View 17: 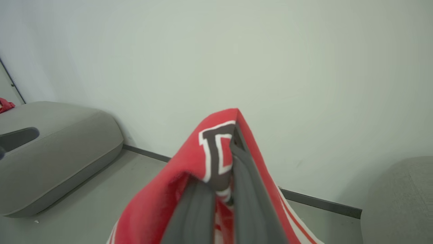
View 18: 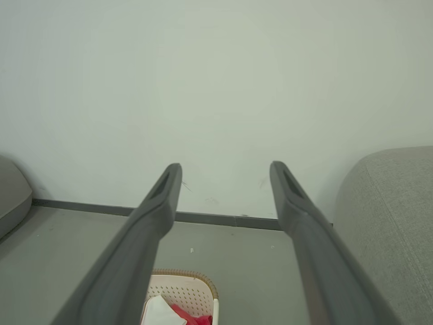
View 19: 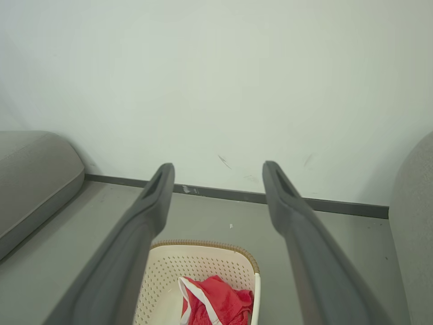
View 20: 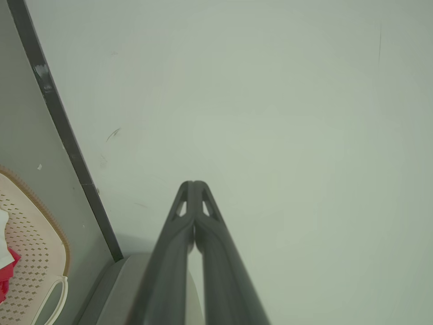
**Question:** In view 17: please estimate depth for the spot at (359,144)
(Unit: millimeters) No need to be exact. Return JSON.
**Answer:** {"result_mm": 424}

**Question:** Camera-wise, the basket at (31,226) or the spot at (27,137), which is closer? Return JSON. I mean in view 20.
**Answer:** {"result": "basket at (31,226)"}

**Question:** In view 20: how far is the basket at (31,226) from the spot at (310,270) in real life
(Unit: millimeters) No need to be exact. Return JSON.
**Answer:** {"result_mm": 839}

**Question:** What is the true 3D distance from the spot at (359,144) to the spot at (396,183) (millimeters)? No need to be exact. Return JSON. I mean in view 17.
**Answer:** {"result_mm": 125}

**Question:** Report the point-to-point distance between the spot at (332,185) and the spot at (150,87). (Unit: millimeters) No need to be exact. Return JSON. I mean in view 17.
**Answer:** {"result_mm": 778}

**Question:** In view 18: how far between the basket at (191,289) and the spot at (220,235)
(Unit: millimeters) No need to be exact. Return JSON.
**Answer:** {"result_mm": 262}

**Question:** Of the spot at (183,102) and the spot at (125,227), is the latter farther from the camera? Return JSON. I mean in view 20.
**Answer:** {"result": true}

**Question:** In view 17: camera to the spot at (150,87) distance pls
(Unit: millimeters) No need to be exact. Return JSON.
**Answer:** {"result_mm": 729}

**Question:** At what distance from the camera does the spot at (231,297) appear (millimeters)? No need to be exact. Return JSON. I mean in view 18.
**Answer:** {"result_mm": 560}

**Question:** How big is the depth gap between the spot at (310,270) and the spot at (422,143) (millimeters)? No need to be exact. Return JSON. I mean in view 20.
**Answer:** {"result_mm": 250}

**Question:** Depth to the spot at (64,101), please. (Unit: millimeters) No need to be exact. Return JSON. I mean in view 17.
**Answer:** {"result_mm": 1303}

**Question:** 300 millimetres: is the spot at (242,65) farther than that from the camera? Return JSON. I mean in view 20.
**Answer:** {"result": true}

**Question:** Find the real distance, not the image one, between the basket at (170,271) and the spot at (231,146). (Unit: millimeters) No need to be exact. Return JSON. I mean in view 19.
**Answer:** {"result_mm": 375}

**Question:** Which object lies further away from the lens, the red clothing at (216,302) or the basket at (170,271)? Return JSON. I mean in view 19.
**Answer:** {"result": "basket"}

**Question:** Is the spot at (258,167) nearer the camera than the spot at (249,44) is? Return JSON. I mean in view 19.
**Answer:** {"result": false}

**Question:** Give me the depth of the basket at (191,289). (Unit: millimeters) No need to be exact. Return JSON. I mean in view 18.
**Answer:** {"result_mm": 484}

